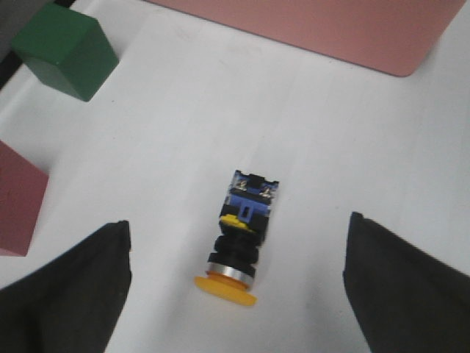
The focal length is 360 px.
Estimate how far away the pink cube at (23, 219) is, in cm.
24.5
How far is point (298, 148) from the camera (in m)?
0.272
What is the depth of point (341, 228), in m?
0.245
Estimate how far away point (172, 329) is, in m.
0.225
